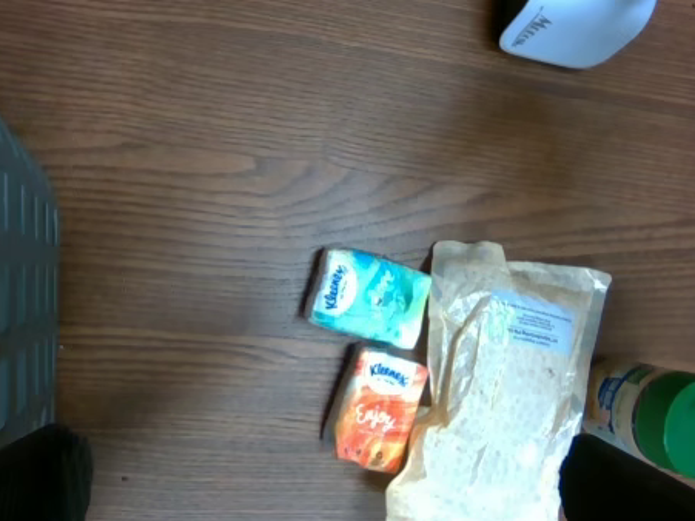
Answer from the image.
1. Which object has less sideways clearance from the picture's right border, the orange pack or the bottle seen at 666,413?
the bottle
2. Looking from the camera, where would a wedge on the bottle seen at 666,413 stop it from drifting sideways into the orange pack, left or right?
left
